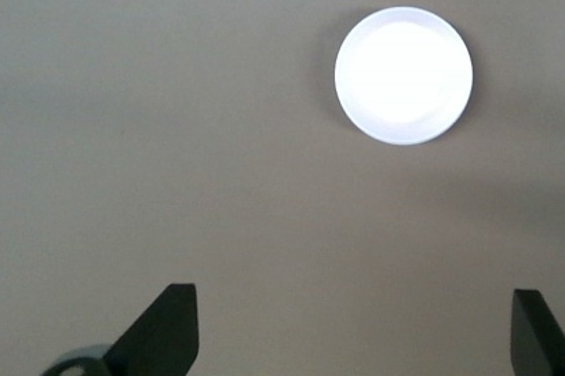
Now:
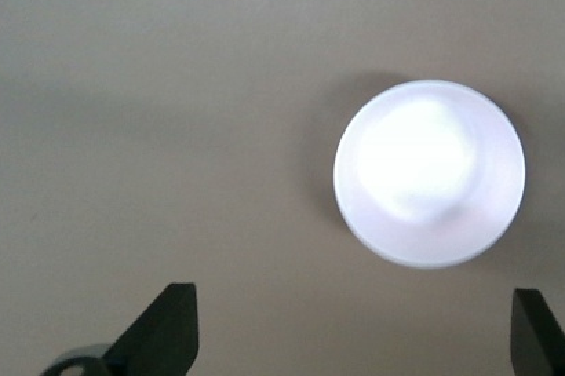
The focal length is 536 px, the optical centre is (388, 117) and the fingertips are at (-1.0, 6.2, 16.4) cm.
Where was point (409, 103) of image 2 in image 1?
[388, 26]
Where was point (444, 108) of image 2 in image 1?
[413, 28]
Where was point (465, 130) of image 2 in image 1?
[430, 43]
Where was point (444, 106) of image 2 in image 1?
[413, 27]
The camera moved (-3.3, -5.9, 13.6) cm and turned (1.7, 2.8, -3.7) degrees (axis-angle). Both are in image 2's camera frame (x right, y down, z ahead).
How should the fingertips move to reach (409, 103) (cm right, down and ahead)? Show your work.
In image 1: (388, 26)
Lens distortion: small
Without the rotation = (388, 26) rotated by (-1.7, -2.8, 3.7) degrees = (367, 42)
Disparity in y = 42 − 103 = -61 px
Pixels from centre = 42 − 117 = -75 px
Depth = (focal length × move down − pixels from centre × move ahead) ÷ disparity = (536 × (-5.9) − (-75) × 13.6) ÷ (-61) = (-3162.4 − (-1020)) ÷ (-61) = -2142.4 ÷ (-61) = 35.1 cm
Right of the camera = (x − centre x) × depth ÷ focal length = (409 − 388) × 35.1 ÷ 536 = 1.4 cm
Down from the camera = (y − centre y) × depth ÷ focal length = (103 − 117) × 35.1 ÷ 536 = -0.9 cm
Offset = (right, down, depth) − fingertips = (1.4, -0.9, 35.1) − (-1.0, 6.2, 16.4) = (2.4, -7.1, 18.7) cm
Between the fingers? no
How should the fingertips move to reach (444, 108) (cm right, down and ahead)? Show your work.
In image 1: (413, 28)
Lens distortion: small
Without the rotation = (413, 28) rotated by (-1.7, -2.8, 3.7) degrees = (392, 45)
Disparity in y = 45 − 108 = -63 px
Pixels from centre = 45 − 117 = -72 px
Depth = (focal length × move down − pixels from centre × move ahead) ÷ disparity = (536 × (-5.9) − (-72) × 13.6) ÷ (-63) = (-3162.4 − (-979.2)) ÷ (-63) = -2183.2 ÷ (-63) = 34.7 cm
Right of the camera = (x − centre x) × depth ÷ focal length = (444 − 388) × 34.7 ÷ 536 = 3.6 cm
Down from the camera = (y − centre y) × depth ÷ focal length = (108 − 117) × 34.7 ÷ 536 = -0.6 cm
Offset = (right, down, depth) − fingertips = (3.6, -0.6, 34.7) − (-1.0, 6.2, 16.4) = (4.6, -6.8, 18.3) cm
Between the fingers? no
